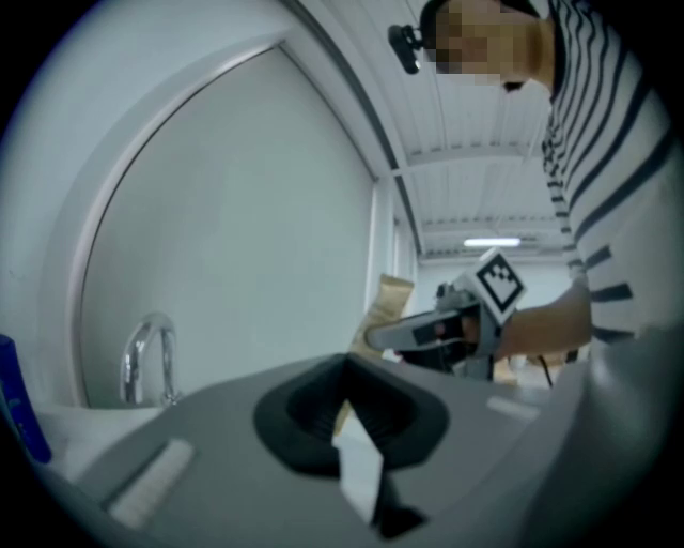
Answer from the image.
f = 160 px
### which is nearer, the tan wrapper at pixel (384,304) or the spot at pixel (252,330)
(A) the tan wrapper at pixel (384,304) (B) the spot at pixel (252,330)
(A) the tan wrapper at pixel (384,304)

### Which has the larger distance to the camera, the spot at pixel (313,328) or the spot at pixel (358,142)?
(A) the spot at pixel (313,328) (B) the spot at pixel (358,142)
(B) the spot at pixel (358,142)

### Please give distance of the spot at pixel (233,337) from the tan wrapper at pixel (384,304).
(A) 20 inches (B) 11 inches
(A) 20 inches

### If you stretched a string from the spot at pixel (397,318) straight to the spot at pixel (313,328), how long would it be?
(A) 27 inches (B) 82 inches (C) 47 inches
(A) 27 inches

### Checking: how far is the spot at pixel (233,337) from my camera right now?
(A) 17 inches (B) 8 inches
(A) 17 inches

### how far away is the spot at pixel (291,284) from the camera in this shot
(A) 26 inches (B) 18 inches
(A) 26 inches

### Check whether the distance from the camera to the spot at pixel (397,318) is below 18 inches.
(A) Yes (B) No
(A) Yes

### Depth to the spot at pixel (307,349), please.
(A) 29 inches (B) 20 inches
(A) 29 inches

